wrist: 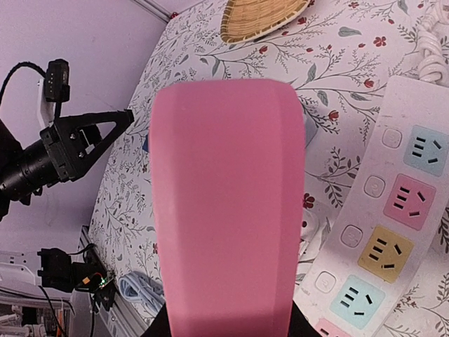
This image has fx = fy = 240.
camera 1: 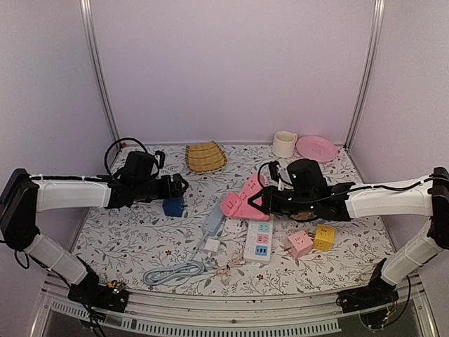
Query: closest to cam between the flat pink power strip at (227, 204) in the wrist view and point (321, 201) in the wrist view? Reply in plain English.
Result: Of the flat pink power strip at (227, 204) in the wrist view and point (321, 201) in the wrist view, the camera is closer to the flat pink power strip at (227, 204) in the wrist view.
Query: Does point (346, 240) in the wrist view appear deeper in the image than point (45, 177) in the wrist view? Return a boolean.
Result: false
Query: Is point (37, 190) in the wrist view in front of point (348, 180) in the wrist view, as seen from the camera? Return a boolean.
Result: false
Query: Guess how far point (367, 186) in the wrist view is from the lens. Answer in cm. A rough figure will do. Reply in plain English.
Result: Looking through the camera, point (367, 186) in the wrist view is about 16 cm away.
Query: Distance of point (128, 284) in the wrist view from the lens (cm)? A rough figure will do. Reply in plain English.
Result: The estimated depth of point (128, 284) in the wrist view from the camera is 36 cm.
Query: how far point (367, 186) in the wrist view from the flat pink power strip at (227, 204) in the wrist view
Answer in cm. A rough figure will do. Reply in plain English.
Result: Between point (367, 186) in the wrist view and the flat pink power strip at (227, 204) in the wrist view, the distance is 16 cm.
